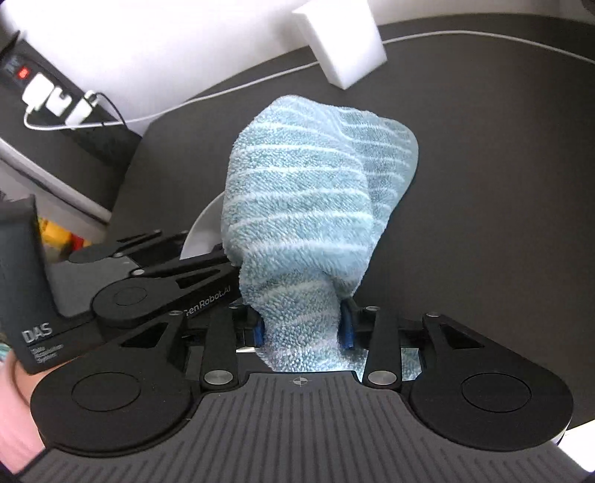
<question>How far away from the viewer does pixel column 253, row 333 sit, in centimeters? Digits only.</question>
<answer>9.8</answer>
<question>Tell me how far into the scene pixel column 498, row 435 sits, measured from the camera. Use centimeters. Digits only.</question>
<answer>3.5</answer>
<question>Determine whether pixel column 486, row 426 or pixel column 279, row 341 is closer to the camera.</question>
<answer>pixel column 486, row 426</answer>
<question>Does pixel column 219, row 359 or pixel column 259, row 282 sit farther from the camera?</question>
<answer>pixel column 259, row 282</answer>
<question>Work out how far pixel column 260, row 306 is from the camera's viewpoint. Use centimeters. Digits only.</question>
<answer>10.6</answer>
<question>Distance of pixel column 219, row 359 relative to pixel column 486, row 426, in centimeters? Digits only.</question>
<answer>6.7</answer>
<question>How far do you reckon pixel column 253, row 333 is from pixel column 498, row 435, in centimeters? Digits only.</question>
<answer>8.5</answer>
